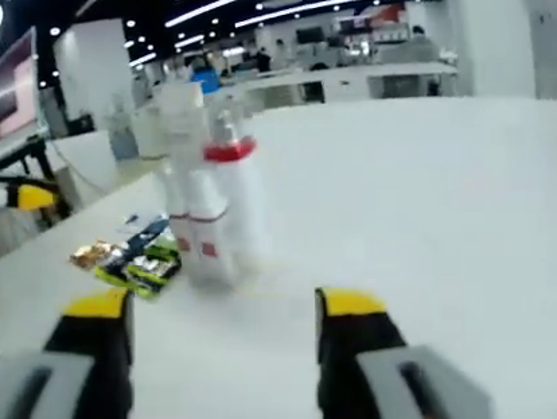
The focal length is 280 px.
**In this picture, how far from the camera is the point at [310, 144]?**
about 24.6 in

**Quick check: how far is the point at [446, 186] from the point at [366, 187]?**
about 4.9 in

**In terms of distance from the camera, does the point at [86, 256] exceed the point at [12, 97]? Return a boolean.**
false

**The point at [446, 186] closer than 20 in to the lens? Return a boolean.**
true

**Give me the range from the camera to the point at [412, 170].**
about 16.6 in

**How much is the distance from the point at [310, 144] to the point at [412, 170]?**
about 10.5 in

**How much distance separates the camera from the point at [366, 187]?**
about 15.9 in

